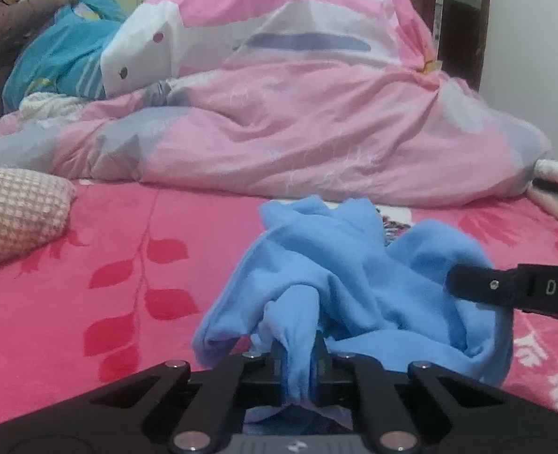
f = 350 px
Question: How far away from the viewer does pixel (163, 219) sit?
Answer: 425 millimetres.

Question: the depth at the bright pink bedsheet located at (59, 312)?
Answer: 268 millimetres.

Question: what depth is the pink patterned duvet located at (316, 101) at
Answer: 534 millimetres.

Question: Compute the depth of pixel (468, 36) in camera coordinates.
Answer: 2433 millimetres.

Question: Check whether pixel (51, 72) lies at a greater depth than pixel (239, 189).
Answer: Yes.

